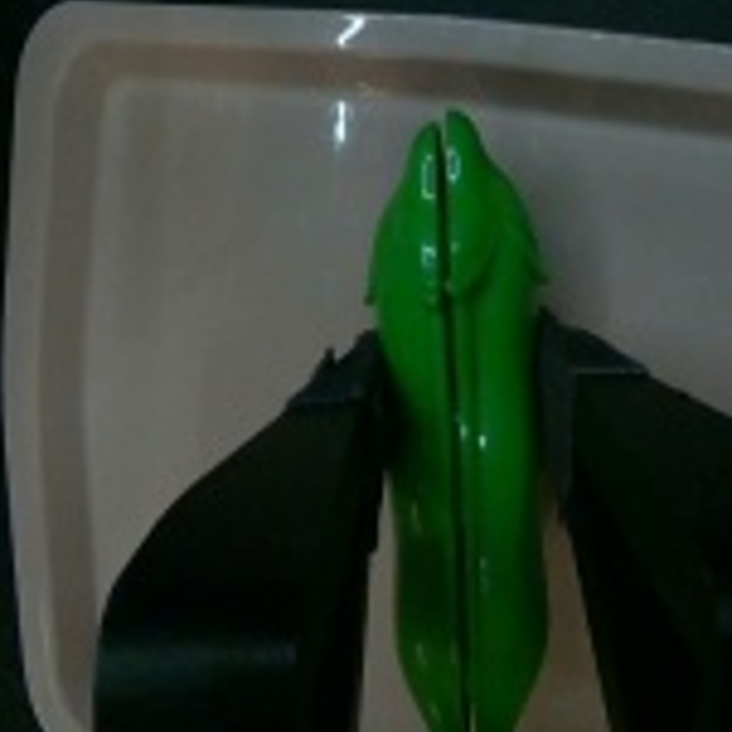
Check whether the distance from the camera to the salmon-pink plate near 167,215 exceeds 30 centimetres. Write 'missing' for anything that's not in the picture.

no

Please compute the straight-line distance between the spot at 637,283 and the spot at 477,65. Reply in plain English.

They're about 4.7 centimetres apart.

